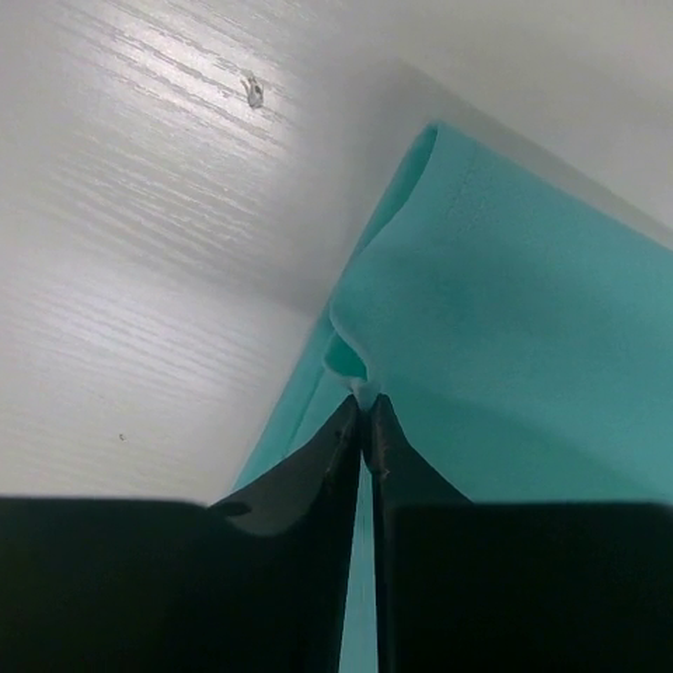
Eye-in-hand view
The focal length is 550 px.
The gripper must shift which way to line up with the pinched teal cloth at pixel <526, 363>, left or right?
right

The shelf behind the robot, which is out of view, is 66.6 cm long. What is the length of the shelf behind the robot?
The shelf behind the robot is 66.6 cm long.

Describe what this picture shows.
A black two-fingered gripper pinches the edge of a folded teal cloth lying on a white, wood-grained surface.

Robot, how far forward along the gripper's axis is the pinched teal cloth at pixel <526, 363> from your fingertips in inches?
1.2 inches

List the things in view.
teal cloth, black gripper fingers, white surface

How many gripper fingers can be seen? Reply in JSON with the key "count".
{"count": 2}

